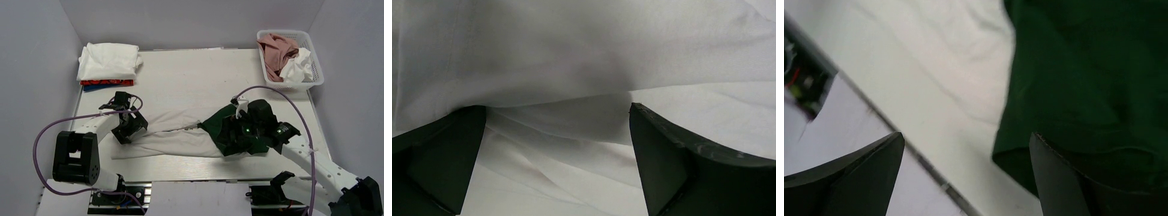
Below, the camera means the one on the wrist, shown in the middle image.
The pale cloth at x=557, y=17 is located 5.3 cm from the end effector's fingertips.
